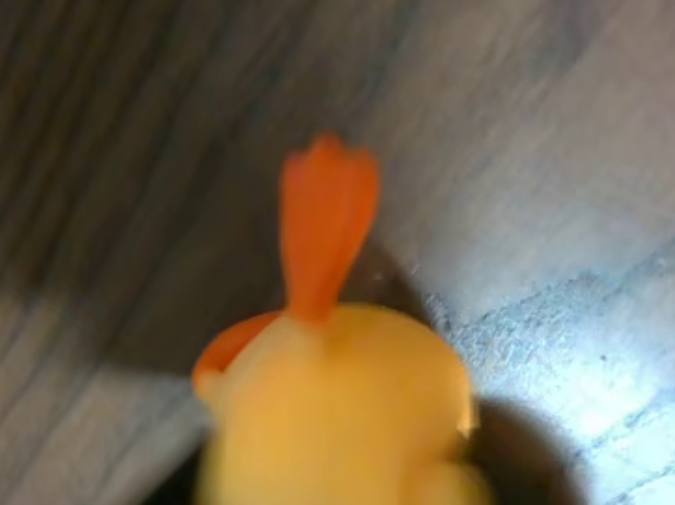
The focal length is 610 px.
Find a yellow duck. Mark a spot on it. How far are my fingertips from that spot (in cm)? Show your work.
Where the fingertips would meet: pixel (330, 476), depth ≈ 9.5 cm
Yellow duck: pixel (344, 502), depth ≈ 7.7 cm
Ahead = object depth − fingertip depth = 7.7 − 9.5 = -1.8 cm
Right of the fingertips ≈ 0.2 cm
Down from the fingertips ≈ -0.3 cm
Straight-line distance = √(ahead² + right² + down²) = √((-1.8)² + 0.2² + (-0.3)²) = 1.8 cm
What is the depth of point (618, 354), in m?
0.107
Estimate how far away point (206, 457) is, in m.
0.081
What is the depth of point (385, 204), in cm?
10.1
